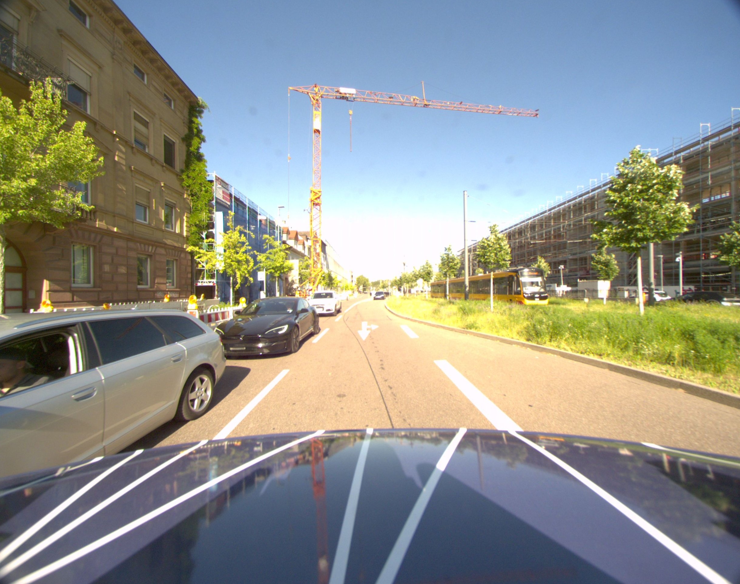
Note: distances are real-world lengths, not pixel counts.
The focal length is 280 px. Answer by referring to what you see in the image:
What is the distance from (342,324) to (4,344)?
11.5 m

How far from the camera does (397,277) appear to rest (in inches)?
3046

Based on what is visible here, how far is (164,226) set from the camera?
16.6 m

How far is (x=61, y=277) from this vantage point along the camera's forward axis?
428 inches

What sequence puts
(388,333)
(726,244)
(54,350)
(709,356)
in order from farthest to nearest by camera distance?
(726,244) → (388,333) → (709,356) → (54,350)

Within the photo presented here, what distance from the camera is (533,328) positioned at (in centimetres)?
723

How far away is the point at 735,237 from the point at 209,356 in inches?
1116

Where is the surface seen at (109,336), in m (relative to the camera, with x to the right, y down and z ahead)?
(-2.50, 0.43, 2.66)

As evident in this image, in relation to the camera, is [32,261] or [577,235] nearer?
[32,261]

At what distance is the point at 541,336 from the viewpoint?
691 centimetres

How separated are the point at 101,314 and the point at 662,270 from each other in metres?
59.2

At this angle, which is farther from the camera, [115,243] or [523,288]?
[523,288]

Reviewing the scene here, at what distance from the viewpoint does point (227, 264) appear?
16.7 m

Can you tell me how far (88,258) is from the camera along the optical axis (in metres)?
12.2

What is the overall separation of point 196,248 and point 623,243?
19146 mm

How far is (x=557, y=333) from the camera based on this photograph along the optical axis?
694cm

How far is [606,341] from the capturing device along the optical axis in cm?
677

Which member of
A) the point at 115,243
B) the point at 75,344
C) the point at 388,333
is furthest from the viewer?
the point at 115,243

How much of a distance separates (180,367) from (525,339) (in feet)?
26.2

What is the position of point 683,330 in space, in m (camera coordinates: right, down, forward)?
(7.52, 0.92, 6.59)

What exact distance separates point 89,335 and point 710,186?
5543cm

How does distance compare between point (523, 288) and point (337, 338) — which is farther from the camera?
point (523, 288)

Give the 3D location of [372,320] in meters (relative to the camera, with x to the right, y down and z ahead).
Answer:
(0.15, 1.55, 15.12)
